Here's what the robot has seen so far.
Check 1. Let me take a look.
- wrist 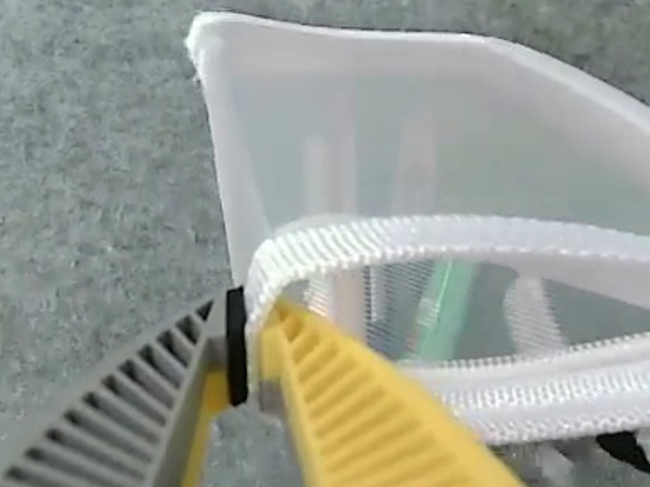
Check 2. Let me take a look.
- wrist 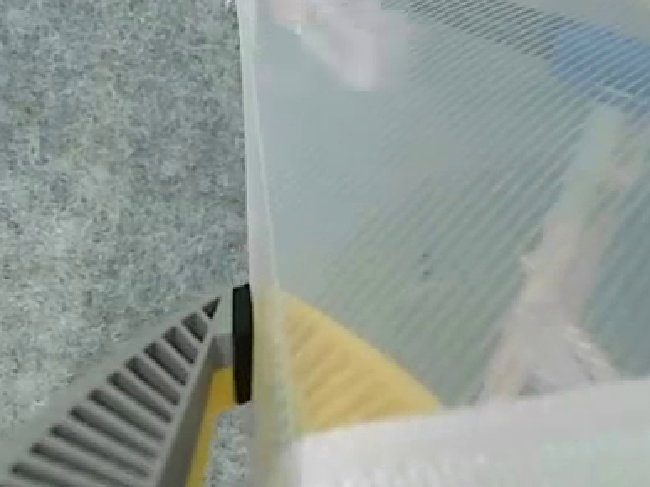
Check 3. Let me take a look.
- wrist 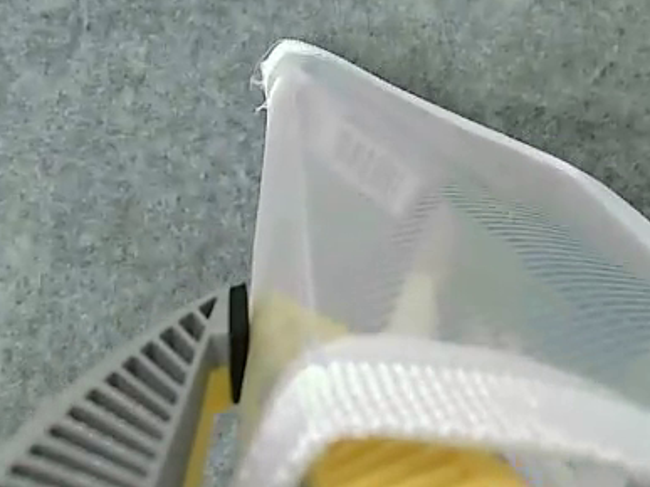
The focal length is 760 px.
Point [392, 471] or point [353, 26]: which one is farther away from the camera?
point [353, 26]
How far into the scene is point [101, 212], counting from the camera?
28.2 cm
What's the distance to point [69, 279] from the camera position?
28.1 cm
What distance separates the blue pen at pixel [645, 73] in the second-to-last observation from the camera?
17.7 cm
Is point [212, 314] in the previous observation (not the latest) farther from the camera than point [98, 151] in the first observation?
no
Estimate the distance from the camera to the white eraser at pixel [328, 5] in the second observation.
17.6 cm
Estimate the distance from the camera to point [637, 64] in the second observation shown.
17.7 cm
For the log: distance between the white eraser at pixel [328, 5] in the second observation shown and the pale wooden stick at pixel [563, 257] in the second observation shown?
7.8 cm
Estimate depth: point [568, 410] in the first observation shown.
13.3 cm
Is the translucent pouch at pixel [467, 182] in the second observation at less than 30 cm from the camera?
yes
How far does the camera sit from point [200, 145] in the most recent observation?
28.9 cm
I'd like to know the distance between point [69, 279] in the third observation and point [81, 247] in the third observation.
1.2 cm
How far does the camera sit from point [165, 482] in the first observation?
8.9 cm
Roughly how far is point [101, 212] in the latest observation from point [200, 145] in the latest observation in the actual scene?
4.5 cm
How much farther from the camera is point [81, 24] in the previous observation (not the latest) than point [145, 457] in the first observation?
8.8 cm
